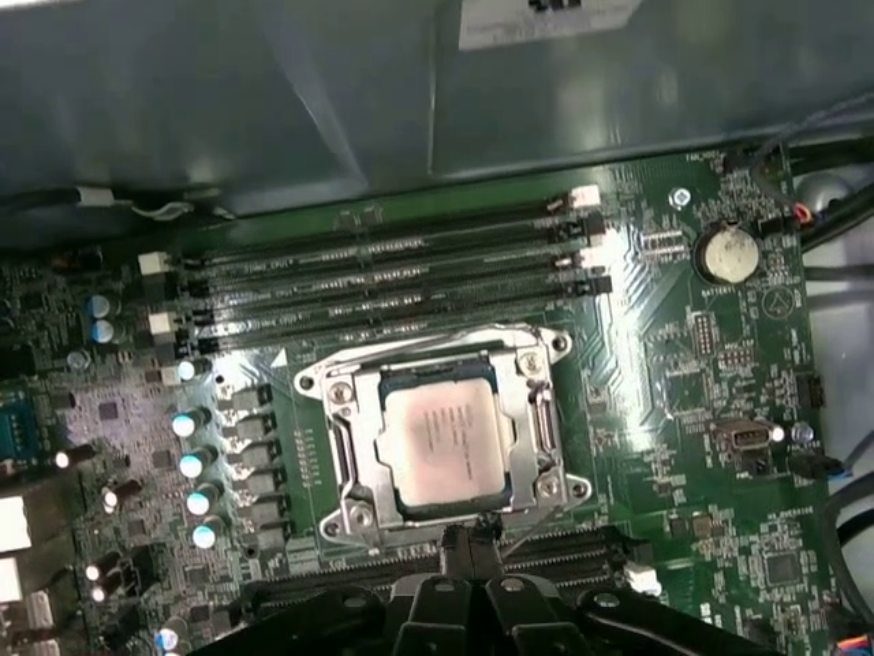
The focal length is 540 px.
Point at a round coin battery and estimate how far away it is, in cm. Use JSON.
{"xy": [727, 252], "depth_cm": 19.7}
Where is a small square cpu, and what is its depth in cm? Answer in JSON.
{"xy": [444, 443], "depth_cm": 19.6}
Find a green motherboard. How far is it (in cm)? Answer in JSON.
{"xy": [682, 412], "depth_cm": 20.6}
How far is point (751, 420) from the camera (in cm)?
20.6
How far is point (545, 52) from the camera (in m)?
0.10
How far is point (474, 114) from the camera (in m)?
0.13
